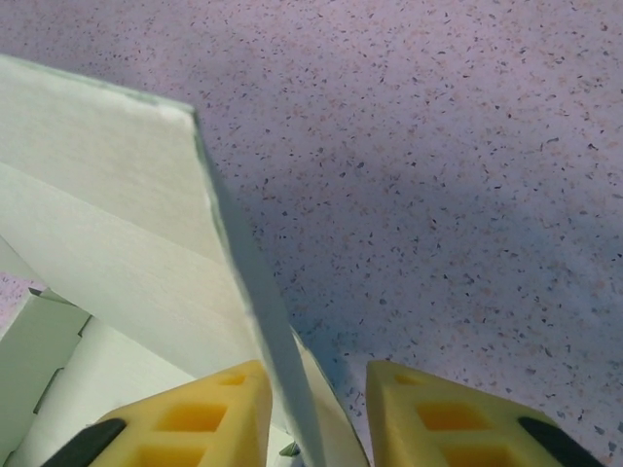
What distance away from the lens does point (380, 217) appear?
0.684 feet

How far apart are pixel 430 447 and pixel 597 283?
16.6 centimetres

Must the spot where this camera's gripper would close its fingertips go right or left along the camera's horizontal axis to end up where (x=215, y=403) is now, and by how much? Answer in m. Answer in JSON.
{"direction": "left", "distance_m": 0.020}

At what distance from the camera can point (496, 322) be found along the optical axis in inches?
7.04

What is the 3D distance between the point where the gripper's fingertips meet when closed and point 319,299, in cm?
10.7

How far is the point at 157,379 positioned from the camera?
7.95 inches

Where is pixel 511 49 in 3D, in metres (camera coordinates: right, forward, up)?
(0.120, 0.228, 0.114)

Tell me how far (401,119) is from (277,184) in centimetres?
8.3

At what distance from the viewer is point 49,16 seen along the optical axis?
1.102ft

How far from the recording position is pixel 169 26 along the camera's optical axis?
11.73 inches

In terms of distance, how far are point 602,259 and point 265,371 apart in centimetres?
17.7

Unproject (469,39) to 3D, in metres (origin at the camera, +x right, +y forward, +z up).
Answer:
(0.098, 0.236, 0.124)

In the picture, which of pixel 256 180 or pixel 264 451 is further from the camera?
pixel 256 180

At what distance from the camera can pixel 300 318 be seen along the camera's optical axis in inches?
7.82

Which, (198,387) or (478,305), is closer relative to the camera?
(198,387)

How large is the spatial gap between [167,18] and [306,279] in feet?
0.809

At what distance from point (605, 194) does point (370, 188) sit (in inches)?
4.62

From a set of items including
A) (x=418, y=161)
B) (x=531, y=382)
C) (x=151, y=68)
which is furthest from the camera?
(x=151, y=68)

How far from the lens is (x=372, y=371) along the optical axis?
0.278 ft

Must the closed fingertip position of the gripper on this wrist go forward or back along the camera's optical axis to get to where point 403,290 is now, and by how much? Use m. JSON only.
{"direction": "forward", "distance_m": 0.100}

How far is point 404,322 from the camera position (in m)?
0.187

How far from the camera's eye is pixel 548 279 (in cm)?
18.1

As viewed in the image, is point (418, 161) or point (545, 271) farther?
point (418, 161)

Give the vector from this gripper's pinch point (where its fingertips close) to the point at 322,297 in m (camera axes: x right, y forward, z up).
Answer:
(0.004, 0.107, 0.003)

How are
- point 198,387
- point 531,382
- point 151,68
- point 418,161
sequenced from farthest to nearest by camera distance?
point 151,68 > point 418,161 > point 531,382 > point 198,387

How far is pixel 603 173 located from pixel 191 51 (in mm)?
277

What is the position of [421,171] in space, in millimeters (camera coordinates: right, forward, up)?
(61, 213, 37)
